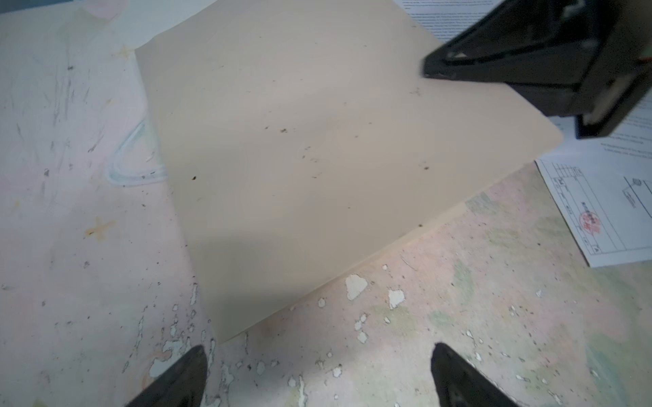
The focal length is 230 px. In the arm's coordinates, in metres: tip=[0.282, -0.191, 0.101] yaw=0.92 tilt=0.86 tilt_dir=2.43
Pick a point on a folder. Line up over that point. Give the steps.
Folder: at (318, 169)
Going straight down, the gripper lands at: (307, 337)
Gap right in the image ≈ 0.004 m
Gap up in the image ≈ 0.102 m
Image right, in the arm's axes = (cos(yaw), sin(yaw)) = (cos(0.92), sin(0.92)) = (0.606, 0.796)
Image up, in the arm's axes = (-sin(yaw), cos(yaw)) = (-0.796, 0.606)
Move = gap right × image right + gap up × image up = 0.004 × (0.606, 0.796) + 0.102 × (-0.796, 0.606) = (-0.079, 0.065) m
Goal = tip + move = (0.282, -0.191) + (-0.079, 0.065) = (0.203, -0.126) m
Distance to move = √((-0.079)² + 0.065²) = 0.102 m
Already lined up (within 0.02 m)? 0.102 ≥ 0.02, so no
